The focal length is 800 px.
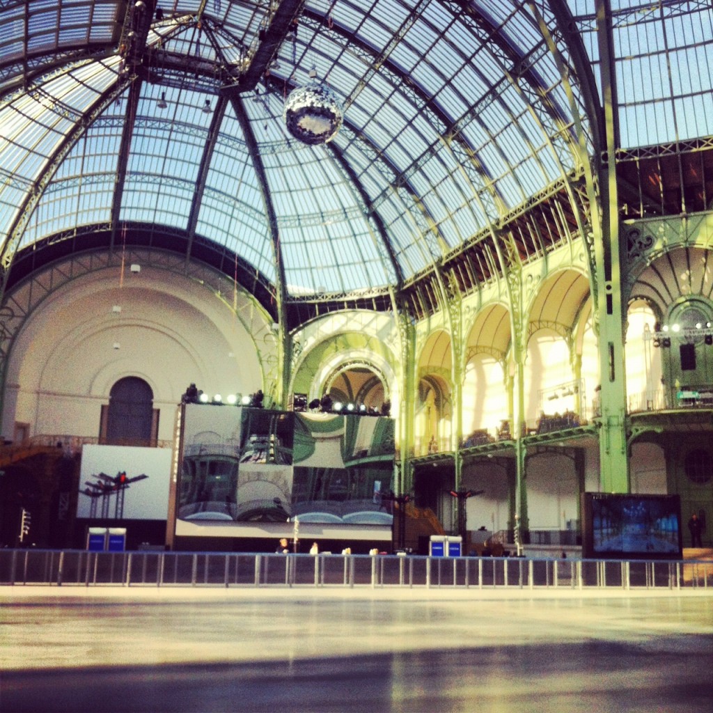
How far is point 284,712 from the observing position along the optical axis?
6.15 m

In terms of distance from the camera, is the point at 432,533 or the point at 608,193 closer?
the point at 608,193

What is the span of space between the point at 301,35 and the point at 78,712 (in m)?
44.7

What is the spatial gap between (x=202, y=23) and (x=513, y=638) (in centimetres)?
3964

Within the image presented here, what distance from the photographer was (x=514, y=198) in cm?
4400

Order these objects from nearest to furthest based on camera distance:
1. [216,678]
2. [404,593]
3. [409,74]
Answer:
1. [216,678]
2. [404,593]
3. [409,74]

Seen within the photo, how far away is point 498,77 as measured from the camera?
4003 cm

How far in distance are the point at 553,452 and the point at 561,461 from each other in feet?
11.6

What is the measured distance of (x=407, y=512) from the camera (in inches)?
2012

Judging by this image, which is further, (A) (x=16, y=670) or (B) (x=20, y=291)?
(B) (x=20, y=291)

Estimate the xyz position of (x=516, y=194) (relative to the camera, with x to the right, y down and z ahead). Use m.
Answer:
(8.74, -8.85, 43.75)

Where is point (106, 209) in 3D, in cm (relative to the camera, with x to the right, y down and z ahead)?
(-1889, -1109, 6053)

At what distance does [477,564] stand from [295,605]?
8.20 meters

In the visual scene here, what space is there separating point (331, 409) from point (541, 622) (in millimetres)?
33251

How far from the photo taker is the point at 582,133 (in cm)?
3519

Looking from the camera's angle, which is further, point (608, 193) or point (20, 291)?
point (20, 291)

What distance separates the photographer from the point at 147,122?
5406 cm

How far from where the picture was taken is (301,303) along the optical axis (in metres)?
62.7

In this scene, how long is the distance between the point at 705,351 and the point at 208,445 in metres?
26.0

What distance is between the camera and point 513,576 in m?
24.6

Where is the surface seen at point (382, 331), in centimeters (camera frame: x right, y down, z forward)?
(194, -184, 5944)

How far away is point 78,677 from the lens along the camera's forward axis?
7.51m

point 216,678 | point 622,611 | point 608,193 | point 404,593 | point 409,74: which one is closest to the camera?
point 216,678
